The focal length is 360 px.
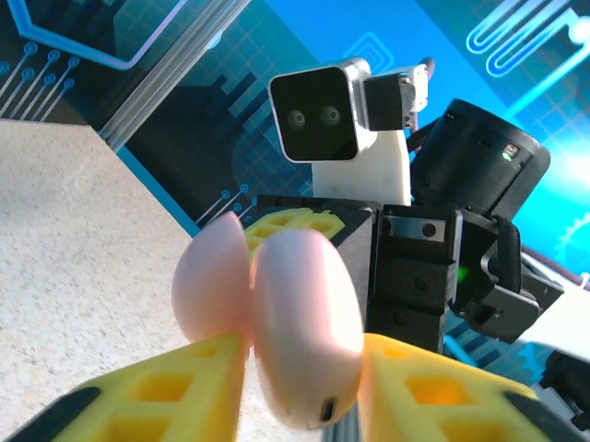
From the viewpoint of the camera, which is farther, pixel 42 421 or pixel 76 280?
pixel 76 280

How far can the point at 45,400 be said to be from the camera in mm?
322

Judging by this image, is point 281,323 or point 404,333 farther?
point 404,333

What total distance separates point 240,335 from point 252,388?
51.6cm

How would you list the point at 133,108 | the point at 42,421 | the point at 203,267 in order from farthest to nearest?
1. the point at 133,108
2. the point at 203,267
3. the point at 42,421

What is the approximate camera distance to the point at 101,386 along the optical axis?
0.211ft

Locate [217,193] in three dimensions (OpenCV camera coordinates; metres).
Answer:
(-0.165, -0.056, 0.760)

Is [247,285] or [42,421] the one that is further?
[247,285]

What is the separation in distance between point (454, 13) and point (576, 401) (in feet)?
1.98

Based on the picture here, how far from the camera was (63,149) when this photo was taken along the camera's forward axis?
0.59 meters

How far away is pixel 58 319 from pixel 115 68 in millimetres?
444

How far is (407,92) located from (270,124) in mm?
590

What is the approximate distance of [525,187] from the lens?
21.6 cm

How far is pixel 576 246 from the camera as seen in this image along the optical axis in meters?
0.66

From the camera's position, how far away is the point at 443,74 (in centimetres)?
64.0

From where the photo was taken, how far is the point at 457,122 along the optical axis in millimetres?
203

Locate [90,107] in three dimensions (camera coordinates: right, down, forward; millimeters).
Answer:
(-376, -209, 655)

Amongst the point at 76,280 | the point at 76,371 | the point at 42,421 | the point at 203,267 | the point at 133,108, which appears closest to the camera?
the point at 42,421

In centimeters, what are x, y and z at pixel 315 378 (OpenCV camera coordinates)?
(0.4, 3.1, 7.1)

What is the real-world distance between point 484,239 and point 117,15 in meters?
0.58

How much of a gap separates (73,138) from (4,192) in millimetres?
221

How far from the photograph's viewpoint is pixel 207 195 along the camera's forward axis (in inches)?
30.09

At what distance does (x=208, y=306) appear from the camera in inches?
3.36
